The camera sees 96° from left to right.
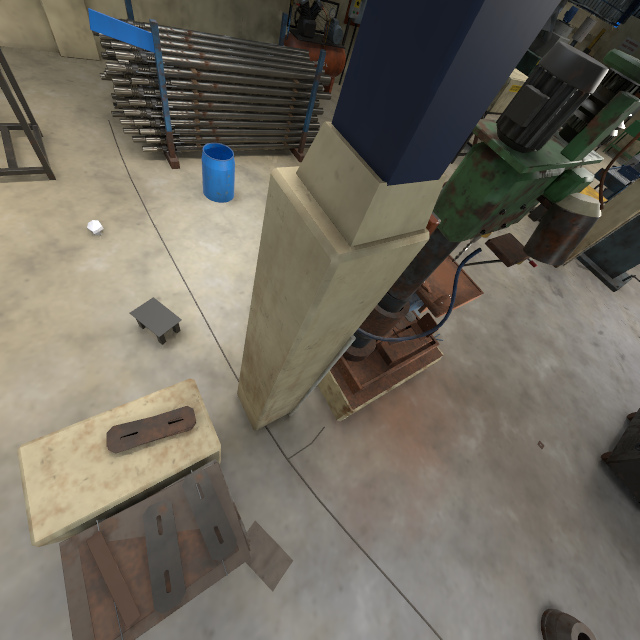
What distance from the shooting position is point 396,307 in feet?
4.772

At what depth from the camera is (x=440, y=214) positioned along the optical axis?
1035 mm

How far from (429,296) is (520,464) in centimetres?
176.6

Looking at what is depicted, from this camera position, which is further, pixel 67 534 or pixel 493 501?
pixel 493 501

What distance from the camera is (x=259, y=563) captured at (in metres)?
1.515

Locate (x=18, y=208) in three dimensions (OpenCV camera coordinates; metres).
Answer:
(-2.298, -0.850, 2.182)

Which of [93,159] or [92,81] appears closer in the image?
[93,159]

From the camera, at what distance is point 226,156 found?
2.724 m

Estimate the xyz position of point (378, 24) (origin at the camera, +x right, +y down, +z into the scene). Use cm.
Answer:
(8.3, -41.8, 40.5)

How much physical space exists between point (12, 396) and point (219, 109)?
2.844 meters

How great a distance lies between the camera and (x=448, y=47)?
343mm

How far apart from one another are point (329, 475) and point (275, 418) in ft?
1.651

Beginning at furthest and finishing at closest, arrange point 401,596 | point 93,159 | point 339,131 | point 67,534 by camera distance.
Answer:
point 93,159 → point 401,596 → point 67,534 → point 339,131

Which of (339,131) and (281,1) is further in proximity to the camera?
(281,1)

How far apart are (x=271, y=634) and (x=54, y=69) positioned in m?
5.392

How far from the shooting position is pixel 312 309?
0.676 metres

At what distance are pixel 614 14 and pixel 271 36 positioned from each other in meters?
10.210

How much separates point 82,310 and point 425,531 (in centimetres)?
267.8

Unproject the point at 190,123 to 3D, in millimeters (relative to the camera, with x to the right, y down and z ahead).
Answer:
(-1248, -1894, 2759)

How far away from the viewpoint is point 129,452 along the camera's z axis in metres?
1.070

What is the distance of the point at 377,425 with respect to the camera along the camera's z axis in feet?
6.894

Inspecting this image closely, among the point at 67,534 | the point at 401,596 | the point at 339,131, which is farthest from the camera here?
the point at 401,596

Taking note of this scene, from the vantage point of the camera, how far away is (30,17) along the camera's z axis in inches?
120.69
